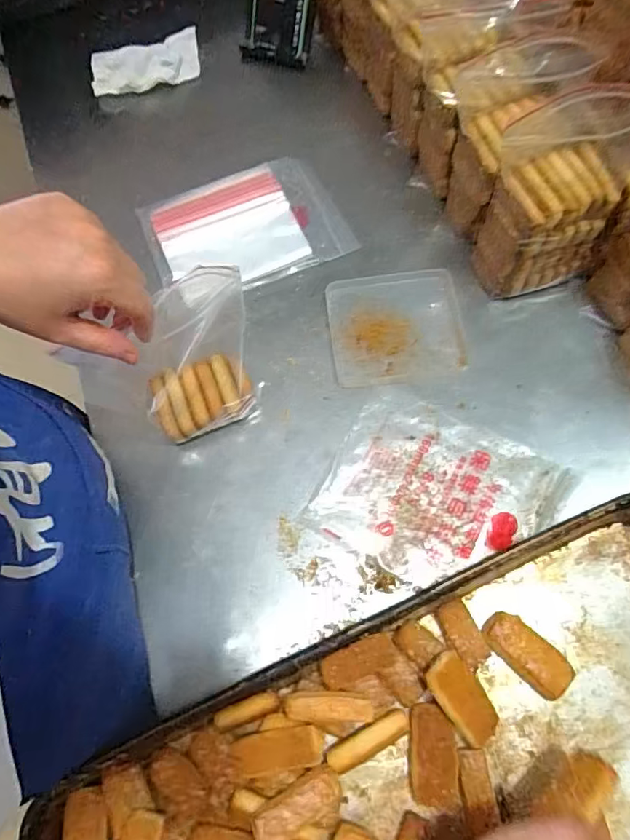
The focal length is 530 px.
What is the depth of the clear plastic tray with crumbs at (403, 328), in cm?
58.9
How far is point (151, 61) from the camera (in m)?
0.753
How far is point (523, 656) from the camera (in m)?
0.447
